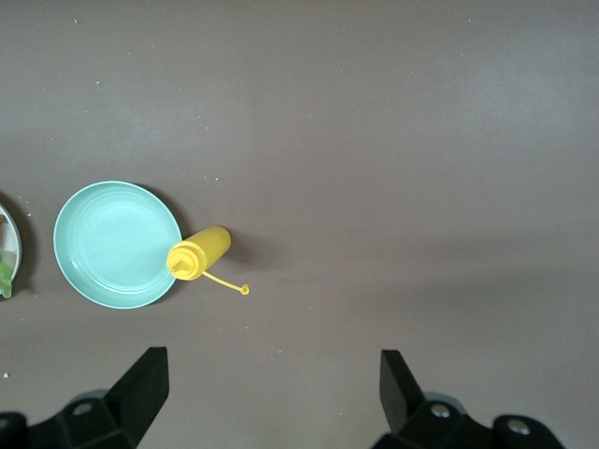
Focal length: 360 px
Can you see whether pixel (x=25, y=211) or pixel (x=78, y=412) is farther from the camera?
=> Pixel (x=25, y=211) is further.
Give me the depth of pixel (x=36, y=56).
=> 52.7 cm or so.
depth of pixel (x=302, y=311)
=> About 57.8 cm.
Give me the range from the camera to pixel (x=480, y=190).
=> Around 54.0 cm.
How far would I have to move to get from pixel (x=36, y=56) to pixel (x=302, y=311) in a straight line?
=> I'd say 55.1 cm.
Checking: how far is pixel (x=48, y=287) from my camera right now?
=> Its depth is about 58.5 cm.
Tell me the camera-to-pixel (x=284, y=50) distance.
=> Roughly 51.6 cm.
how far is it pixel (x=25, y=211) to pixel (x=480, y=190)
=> roughly 70.5 cm
